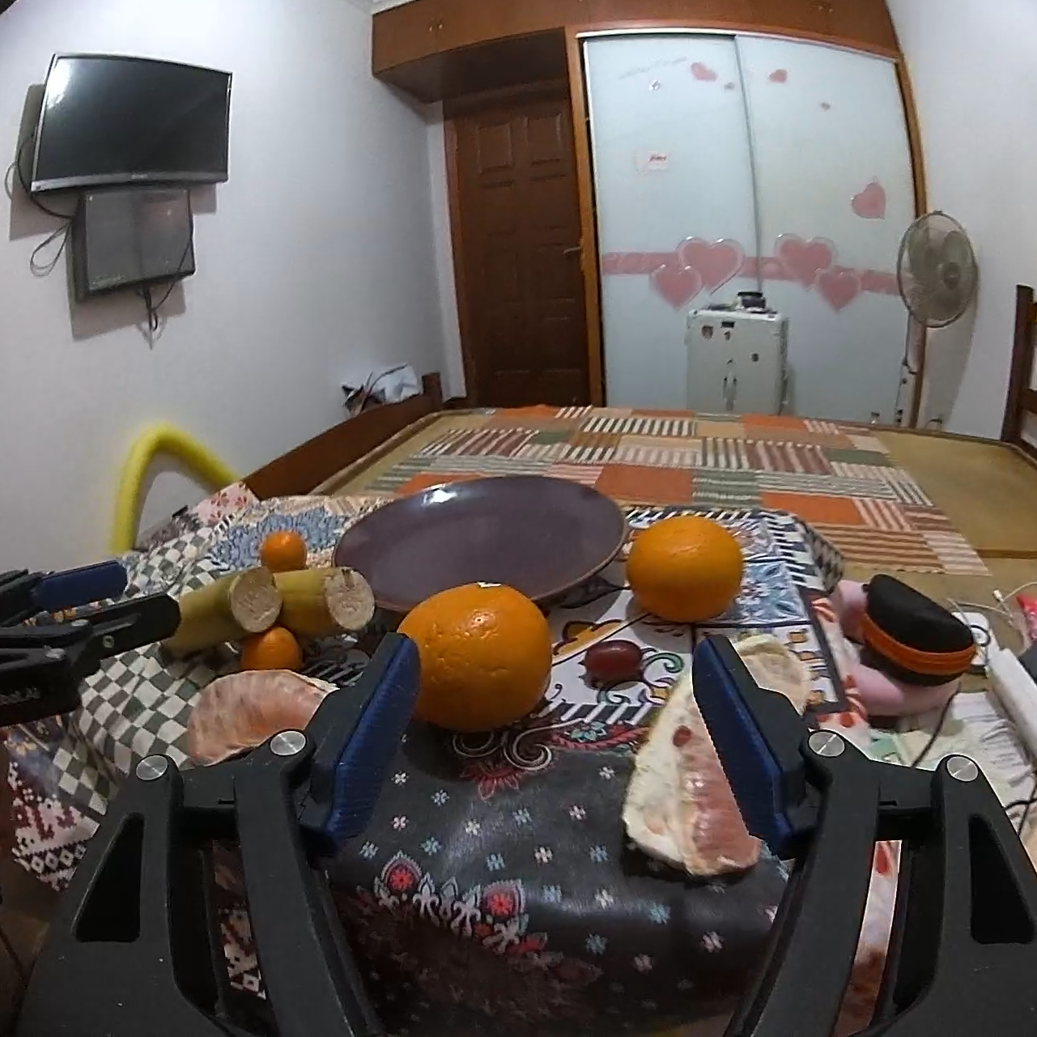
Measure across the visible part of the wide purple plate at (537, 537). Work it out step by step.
Physical span ≈ 19.1 cm
Edge pixels: (334, 553), (625, 530)
Apparent span = sqrt((625 - 334)^2 + (553 - 530)^2) = 292 px
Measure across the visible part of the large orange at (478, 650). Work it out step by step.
Physical span ≈ 5.8 cm
Edge pixels: (465, 584), (493, 728)
Apparent span = sqrt((493 - 465)^2 + (728 - 584)^2) = 147 px
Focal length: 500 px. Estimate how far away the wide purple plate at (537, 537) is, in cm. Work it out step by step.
Depth = focal length * physical span / apparent span = 500 * 19.1 / 292 = 32.7 cm
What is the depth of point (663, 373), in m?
2.10
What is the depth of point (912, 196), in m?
1.39
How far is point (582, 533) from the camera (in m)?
0.33
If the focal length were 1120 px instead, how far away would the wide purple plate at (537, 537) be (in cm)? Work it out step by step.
Depth = focal length * physical span / apparent span = 1120 * 19.1 / 292 = 73.3 cm
